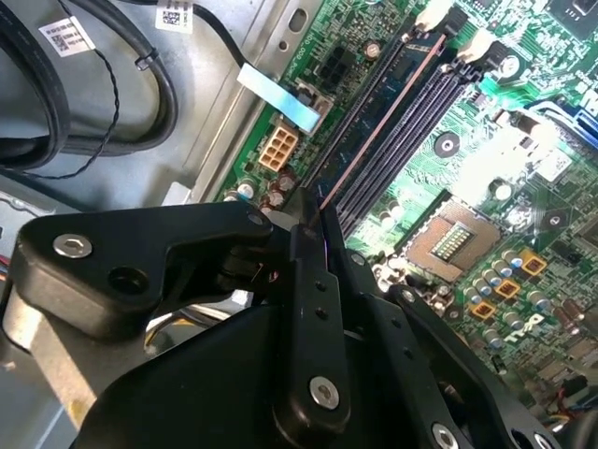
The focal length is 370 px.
The real-world distance between the surface at (527, 214) and the surface at (490, 13) is approximately 9.9 cm.
Seen from the camera, the ram located at (374, 131) lies at a depth of 16.1 cm.
In camera coordinates, the surface at (518, 311) has a depth of 21.9 cm.
By my estimate, the surface at (72, 178) is 19.0 cm from the camera.
The surface at (347, 164) appears at a camera distance of 16.9 cm.
Between the surface at (527, 214) and the surface at (115, 291), the one closer to the camera is the surface at (115, 291).
